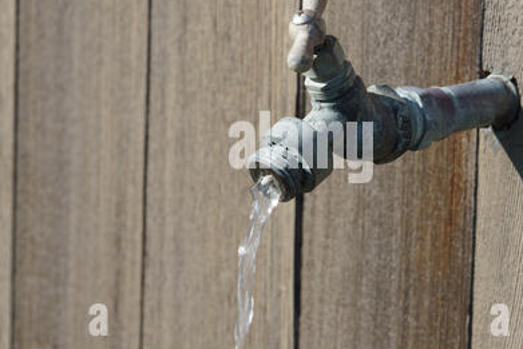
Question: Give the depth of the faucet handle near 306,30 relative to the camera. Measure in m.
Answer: 0.775 meters

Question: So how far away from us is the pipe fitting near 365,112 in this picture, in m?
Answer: 0.820 meters

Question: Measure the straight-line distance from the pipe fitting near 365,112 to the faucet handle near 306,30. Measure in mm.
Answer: 75 millimeters

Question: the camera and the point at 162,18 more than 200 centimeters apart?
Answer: No

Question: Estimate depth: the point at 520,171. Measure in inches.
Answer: 36.1 inches

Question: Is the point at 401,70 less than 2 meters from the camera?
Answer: Yes

